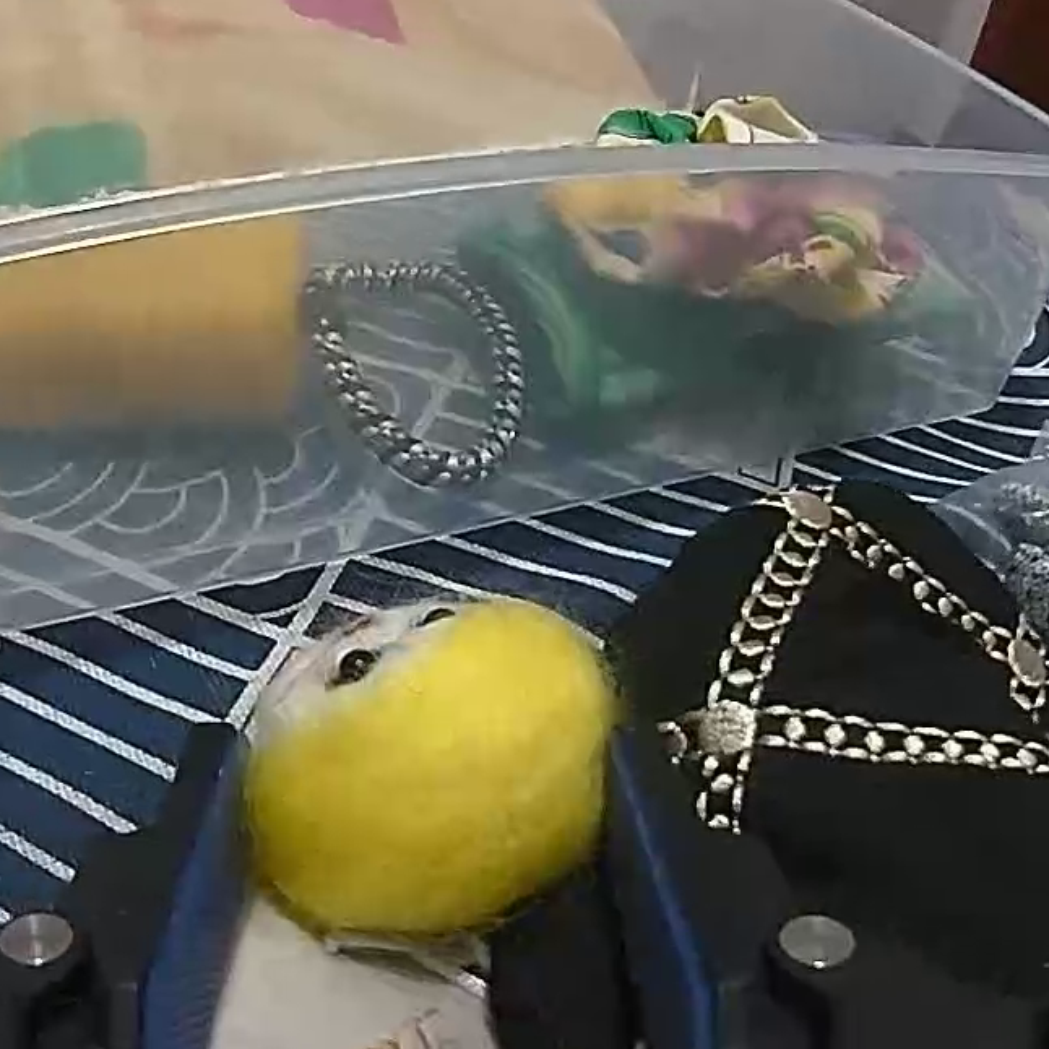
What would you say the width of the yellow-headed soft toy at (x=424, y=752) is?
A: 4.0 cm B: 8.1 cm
A
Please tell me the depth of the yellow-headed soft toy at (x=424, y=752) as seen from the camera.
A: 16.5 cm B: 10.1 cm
B
